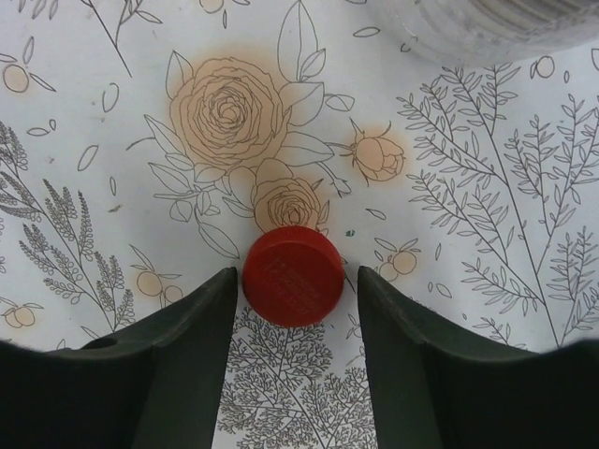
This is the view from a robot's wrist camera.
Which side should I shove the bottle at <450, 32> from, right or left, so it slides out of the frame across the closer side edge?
Left
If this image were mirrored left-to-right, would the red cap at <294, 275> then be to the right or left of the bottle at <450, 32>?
Right
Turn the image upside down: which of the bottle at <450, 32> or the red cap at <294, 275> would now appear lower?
The bottle
